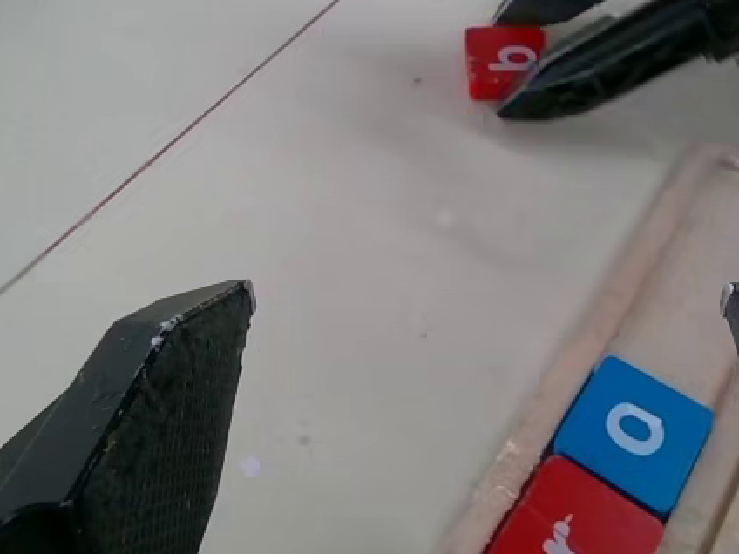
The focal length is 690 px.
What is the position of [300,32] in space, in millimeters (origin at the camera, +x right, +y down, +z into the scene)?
(-28, -100, 281)

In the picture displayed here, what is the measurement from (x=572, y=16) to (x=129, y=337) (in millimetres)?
239

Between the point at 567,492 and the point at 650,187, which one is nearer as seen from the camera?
the point at 567,492

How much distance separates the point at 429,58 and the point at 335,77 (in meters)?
0.037

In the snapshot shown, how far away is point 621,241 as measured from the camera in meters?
0.212

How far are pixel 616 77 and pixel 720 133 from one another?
5.6cm

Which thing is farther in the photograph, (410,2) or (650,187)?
(410,2)

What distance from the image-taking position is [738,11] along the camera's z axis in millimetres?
180

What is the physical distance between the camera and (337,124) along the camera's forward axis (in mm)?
250

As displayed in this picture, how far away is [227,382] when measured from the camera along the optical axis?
0.094m

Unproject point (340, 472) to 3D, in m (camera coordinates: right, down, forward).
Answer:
(-0.007, 0.051, 0.180)

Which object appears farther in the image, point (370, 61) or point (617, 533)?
point (370, 61)

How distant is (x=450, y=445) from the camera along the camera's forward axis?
0.596 feet

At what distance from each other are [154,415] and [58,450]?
0.011 meters

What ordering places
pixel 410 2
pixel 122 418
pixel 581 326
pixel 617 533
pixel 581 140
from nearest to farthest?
pixel 122 418 → pixel 617 533 → pixel 581 326 → pixel 581 140 → pixel 410 2

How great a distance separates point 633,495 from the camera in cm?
16.4

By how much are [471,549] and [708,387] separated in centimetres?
7.9

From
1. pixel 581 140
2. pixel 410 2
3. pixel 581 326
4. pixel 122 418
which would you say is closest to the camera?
pixel 122 418

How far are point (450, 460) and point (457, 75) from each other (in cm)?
14.8

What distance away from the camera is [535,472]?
0.175 m

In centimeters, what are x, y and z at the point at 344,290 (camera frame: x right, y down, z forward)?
(-0.7, 0.4, 21.1)

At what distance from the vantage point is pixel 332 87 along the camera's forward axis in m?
0.261

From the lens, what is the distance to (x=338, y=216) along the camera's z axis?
0.227 metres
